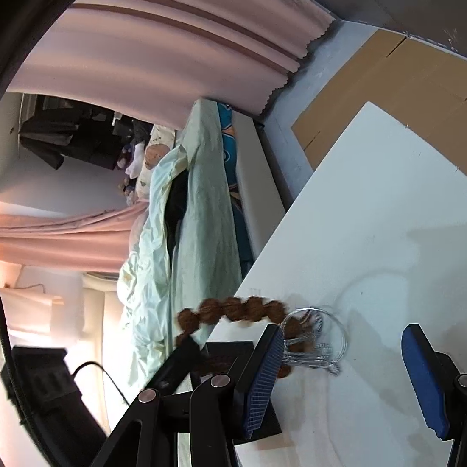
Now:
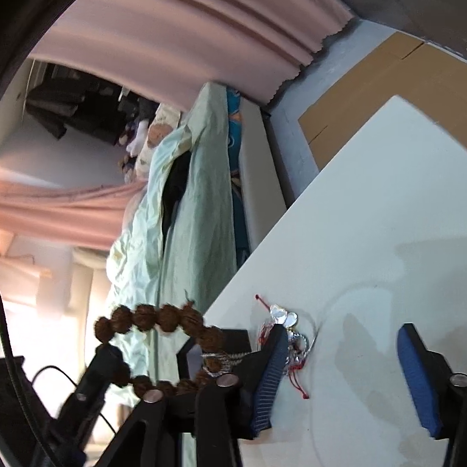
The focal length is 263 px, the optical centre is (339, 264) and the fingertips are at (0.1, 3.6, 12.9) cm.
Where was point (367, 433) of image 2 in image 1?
[380, 428]
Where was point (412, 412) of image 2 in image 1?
[419, 411]
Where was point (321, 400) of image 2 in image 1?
[335, 396]
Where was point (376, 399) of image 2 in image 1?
[387, 396]
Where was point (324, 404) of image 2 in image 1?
[338, 400]
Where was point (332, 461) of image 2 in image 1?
[350, 456]
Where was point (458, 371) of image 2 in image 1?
[465, 372]
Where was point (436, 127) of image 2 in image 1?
[410, 128]
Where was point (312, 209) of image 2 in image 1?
[311, 209]
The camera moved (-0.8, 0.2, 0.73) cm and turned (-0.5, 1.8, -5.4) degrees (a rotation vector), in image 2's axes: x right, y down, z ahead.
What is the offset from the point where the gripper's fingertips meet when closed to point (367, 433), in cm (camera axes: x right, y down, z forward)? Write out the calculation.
In image 1: (380, 428)
Lens distortion: too large to triangulate
Depth by eye ≈ 15.6 cm
Right of the camera ≈ 2.0 cm
Down from the camera ≈ 11.9 cm
Offset = (right, down, depth) - fingertips = (2.0, 11.9, 15.6) - (0.1, 3.6, 12.9) = (1.9, 8.3, 2.7) cm
Is that point where the fingertips would close? no
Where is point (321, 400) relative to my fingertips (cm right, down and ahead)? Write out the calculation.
In image 1: (335, 396)
Lens distortion: too large to triangulate
Depth by eye ≈ 18.9 cm
Right of the camera ≈ -1.4 cm
Down from the camera ≈ 10.8 cm
Offset = (right, down, depth) - fingertips = (-1.4, 10.8, 18.9) - (0.1, 3.6, 12.9) = (-1.5, 7.2, 6.0) cm
Is that point where the fingertips would close? no
